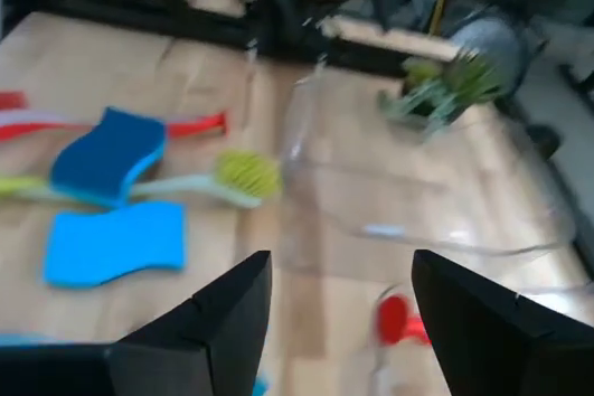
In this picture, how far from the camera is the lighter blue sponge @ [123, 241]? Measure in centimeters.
30.6
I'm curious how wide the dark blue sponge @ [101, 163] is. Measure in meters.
0.065
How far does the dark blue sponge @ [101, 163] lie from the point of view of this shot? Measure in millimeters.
328
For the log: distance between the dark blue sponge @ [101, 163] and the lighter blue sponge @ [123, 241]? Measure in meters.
0.078
